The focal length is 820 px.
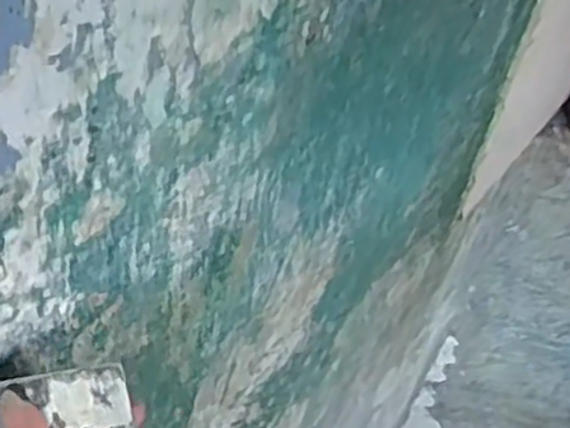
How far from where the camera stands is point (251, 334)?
0.534 meters

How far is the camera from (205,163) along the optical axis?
0.376 m

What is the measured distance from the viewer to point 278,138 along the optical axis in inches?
16.95

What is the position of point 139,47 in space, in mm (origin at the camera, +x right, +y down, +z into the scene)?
(-52, -58, 294)

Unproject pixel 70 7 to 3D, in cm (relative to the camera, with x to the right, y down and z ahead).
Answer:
(-6.7, -6.3, 25.5)

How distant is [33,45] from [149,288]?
0.525 ft

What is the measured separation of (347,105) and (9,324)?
0.256 metres

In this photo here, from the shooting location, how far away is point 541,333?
1249mm

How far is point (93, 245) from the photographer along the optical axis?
0.324m

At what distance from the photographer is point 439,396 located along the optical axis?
1.429 meters

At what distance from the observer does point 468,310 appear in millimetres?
1304

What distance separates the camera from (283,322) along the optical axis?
581mm

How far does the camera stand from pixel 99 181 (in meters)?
0.309

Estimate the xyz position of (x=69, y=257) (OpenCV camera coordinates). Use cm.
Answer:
(-8.4, 1.7, 31.2)
